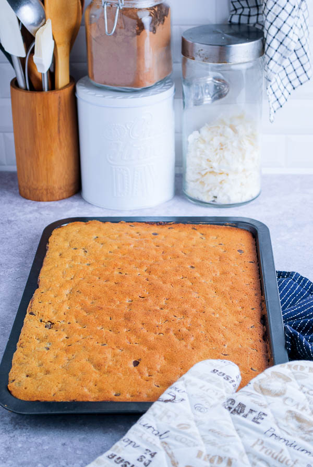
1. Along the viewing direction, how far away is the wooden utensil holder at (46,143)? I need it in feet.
4.1
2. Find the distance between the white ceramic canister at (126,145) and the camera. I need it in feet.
4.0
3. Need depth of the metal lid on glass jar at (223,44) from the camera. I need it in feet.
3.9
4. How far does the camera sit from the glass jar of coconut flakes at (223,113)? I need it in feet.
4.1
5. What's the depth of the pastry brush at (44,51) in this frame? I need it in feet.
3.9
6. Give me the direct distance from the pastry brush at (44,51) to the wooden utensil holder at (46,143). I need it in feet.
0.5
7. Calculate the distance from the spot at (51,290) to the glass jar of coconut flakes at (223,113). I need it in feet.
1.2
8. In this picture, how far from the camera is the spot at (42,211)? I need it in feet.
4.2
